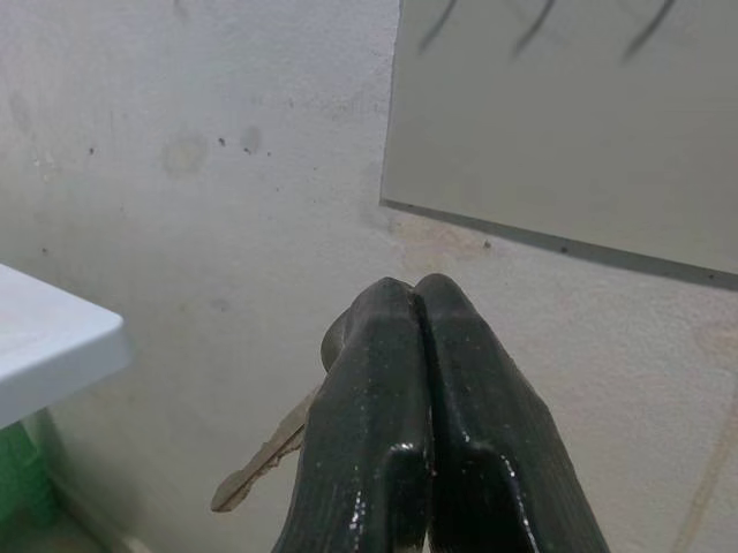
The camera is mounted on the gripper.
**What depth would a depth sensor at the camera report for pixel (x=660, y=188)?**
0.265 m from the camera.

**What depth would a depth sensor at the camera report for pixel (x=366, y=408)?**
0.059 m from the camera.

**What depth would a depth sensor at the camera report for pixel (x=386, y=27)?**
0.328 m from the camera.

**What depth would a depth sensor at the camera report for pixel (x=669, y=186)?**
0.262 m from the camera.

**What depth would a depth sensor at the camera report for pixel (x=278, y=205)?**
0.428 m from the camera.

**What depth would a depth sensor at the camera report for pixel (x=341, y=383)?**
0.064 m from the camera.

